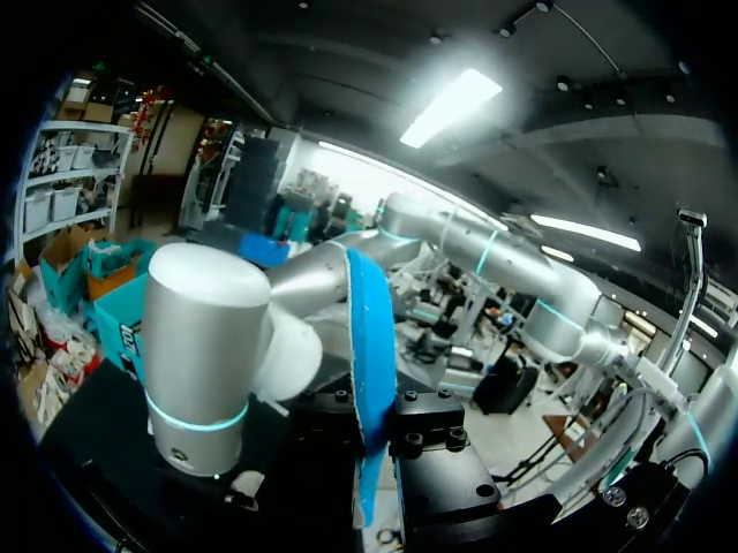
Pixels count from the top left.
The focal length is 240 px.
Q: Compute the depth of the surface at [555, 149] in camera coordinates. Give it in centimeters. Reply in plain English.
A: From where the picture was taken, the surface at [555, 149] is about 202.5 centimeters away.
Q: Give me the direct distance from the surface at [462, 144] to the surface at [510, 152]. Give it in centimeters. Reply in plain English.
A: A straight line from the surface at [462, 144] to the surface at [510, 152] would be 75.2 centimeters long.
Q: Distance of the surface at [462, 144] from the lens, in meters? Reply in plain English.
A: The surface at [462, 144] has a depth from the camera of 3.123 meters.
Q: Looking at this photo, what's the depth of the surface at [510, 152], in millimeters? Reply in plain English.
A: Looking through the camera, the surface at [510, 152] is about 2724 millimeters away.
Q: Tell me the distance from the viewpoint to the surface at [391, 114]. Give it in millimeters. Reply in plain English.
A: The depth of the surface at [391, 114] is 3134 millimeters.
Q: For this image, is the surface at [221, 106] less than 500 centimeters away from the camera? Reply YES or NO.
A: YES
